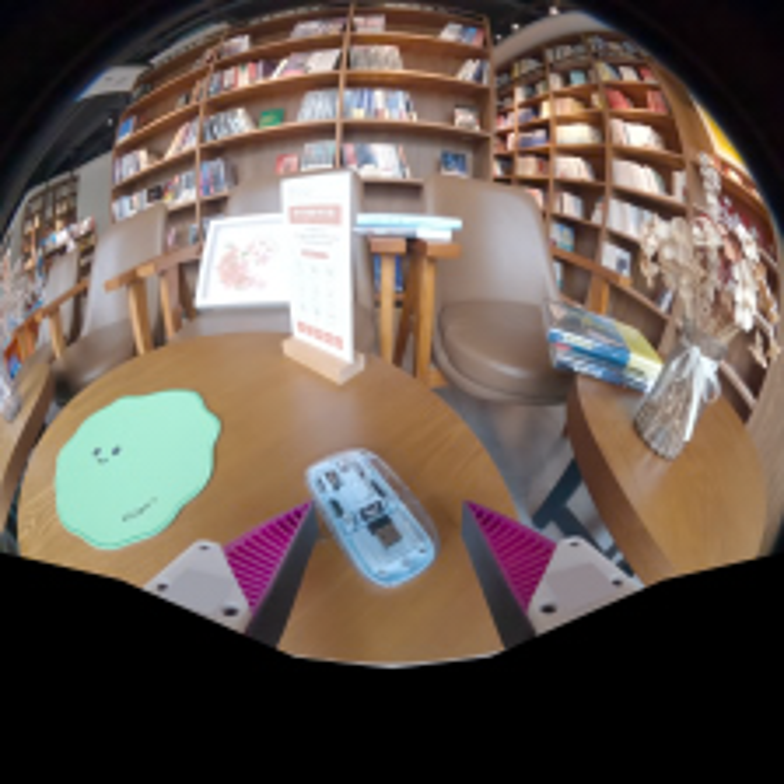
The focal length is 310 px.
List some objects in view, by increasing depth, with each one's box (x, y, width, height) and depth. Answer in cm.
white menu sign: [280, 172, 74, 192], 25.5 cm
stack of books: [542, 301, 120, 91], 37.5 cm
stack of books: [354, 214, 108, 28], 56.6 cm
brown leather chair: [172, 175, 202, 179], 76.0 cm
brown leather chair: [424, 175, 146, 231], 76.1 cm
framed picture: [196, 214, 94, 94], 76.3 cm
stack of books: [343, 144, 67, 34], 133.5 cm

